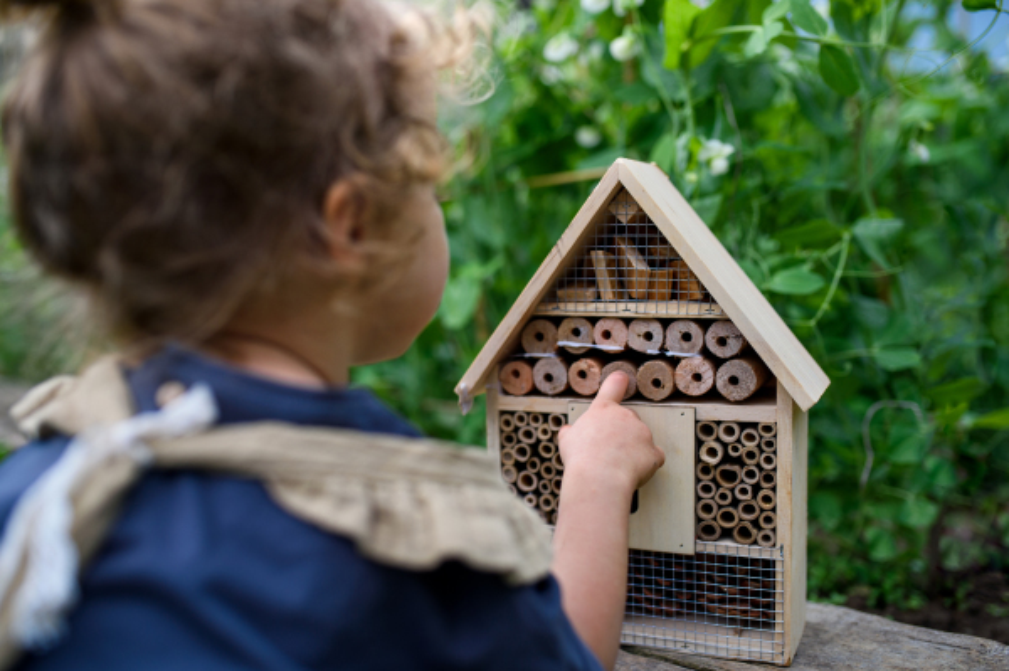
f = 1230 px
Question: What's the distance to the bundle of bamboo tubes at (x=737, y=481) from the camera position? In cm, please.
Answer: 94.1 cm

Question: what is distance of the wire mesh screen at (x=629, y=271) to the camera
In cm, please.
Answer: 96.4 cm

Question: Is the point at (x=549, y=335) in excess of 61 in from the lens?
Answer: no

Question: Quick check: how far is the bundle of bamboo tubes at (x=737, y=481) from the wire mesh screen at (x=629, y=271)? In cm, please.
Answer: 18.3 cm

